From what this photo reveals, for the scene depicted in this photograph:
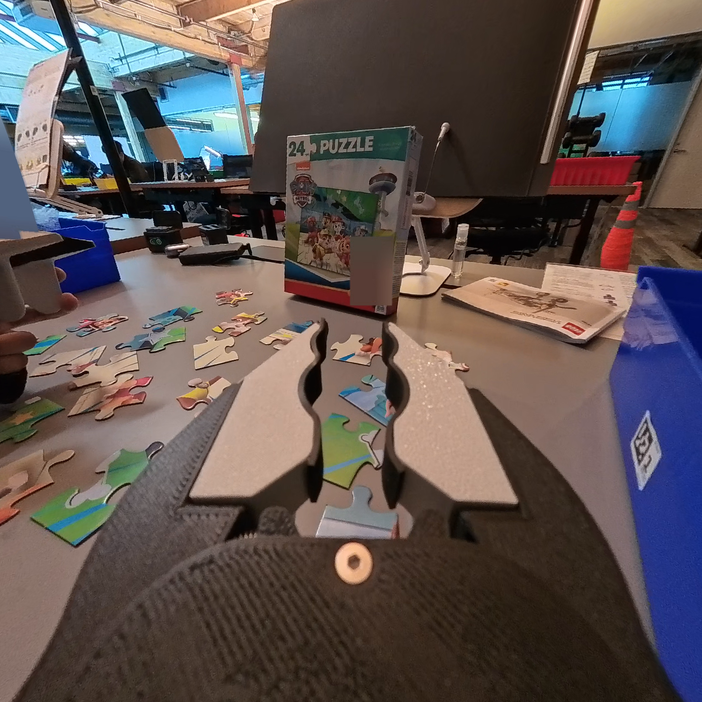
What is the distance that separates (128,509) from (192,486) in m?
0.012

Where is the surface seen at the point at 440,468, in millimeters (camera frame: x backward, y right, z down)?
(-69, 20, 27)

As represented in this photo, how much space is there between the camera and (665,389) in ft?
0.534

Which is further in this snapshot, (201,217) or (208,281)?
(201,217)

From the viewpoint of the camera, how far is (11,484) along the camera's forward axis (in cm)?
21.2

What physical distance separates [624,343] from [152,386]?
1.417 ft

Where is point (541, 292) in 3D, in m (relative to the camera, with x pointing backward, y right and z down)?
(-0.457, 0.287, -0.088)

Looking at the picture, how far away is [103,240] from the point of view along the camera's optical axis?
1.792 ft

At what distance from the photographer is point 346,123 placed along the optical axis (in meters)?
0.443

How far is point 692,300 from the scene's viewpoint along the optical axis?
23.9 cm

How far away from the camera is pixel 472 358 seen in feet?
1.067

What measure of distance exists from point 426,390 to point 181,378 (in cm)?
29.5

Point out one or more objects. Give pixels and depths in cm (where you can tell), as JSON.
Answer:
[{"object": "dark panel", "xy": [405, 85], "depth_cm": 39.9}, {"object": "booklet", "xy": [532, 306], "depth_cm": 41.5}, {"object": "small clear bottle", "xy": [460, 251]}]

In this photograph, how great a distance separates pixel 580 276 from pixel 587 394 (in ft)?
1.203

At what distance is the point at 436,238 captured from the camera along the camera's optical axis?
13.070 ft

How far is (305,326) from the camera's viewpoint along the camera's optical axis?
1.313 feet

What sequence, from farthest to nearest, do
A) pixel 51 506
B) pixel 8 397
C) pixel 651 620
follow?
pixel 8 397, pixel 51 506, pixel 651 620

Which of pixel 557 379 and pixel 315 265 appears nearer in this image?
pixel 557 379
